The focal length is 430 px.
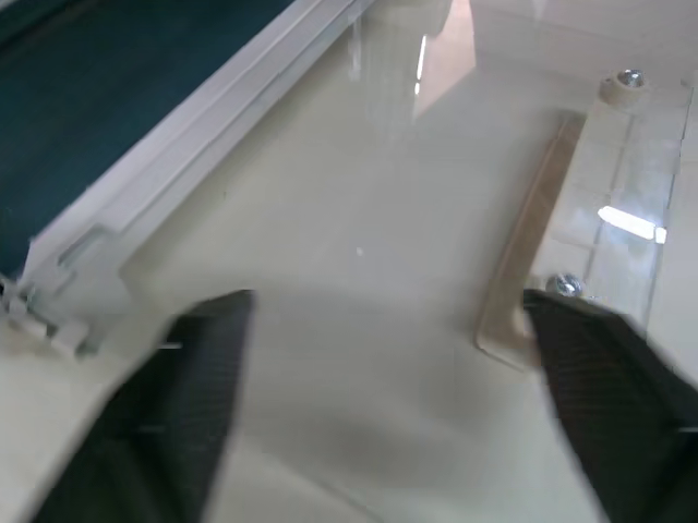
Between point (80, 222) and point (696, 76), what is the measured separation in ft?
0.862

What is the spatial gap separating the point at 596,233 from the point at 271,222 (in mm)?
122

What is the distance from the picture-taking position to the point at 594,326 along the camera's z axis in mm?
76

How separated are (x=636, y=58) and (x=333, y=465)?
23.1 cm

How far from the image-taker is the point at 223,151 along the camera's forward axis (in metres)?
0.164

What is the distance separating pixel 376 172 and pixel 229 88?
2.56 inches

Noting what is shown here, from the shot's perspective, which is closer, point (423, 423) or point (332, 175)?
point (423, 423)

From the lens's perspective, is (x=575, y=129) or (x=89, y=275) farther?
(x=575, y=129)

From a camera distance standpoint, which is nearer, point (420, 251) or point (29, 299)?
point (29, 299)

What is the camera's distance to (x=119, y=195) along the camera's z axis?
5.03 inches

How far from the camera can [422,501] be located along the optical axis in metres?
0.113

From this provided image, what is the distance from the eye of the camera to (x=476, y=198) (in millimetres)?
170

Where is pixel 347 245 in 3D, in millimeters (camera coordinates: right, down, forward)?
(0, -6, 161)

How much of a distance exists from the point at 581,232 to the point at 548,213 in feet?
0.046

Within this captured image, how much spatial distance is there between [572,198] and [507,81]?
74 millimetres

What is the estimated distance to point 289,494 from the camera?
0.115 m

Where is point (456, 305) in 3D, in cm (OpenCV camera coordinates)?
(3.7, 1.5, 14.7)

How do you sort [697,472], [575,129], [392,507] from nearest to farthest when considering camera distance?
[697,472], [392,507], [575,129]

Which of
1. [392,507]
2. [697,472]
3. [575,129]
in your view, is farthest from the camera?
[575,129]

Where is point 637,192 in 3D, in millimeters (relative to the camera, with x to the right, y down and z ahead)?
(114, -28, 168)

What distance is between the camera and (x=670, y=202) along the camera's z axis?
16.5 centimetres

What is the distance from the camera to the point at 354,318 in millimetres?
144

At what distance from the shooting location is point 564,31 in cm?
22.4
